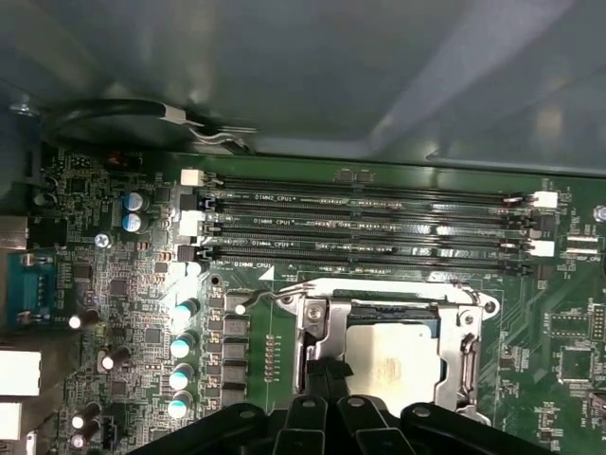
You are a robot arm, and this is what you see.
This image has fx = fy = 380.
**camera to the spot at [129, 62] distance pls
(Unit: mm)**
88 millimeters

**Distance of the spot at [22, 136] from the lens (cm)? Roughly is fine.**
12 centimeters

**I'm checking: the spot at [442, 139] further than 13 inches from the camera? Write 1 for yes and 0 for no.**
0

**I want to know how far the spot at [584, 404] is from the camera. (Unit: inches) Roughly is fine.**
7 inches

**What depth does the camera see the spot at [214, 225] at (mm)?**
160 millimeters

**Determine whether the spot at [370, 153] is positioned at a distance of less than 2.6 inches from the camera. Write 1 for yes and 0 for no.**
0

